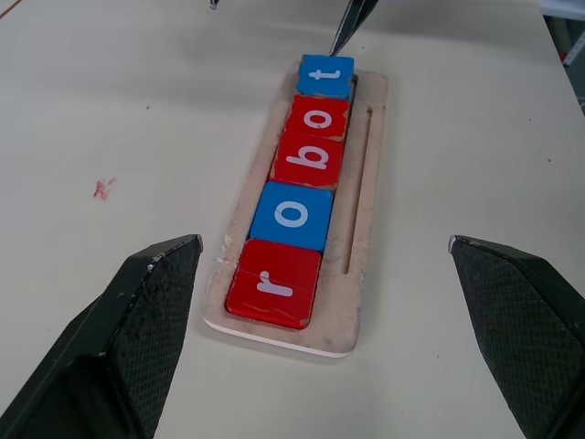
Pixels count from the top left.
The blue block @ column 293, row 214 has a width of 0.03 m.
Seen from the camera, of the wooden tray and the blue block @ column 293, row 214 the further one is the blue block.
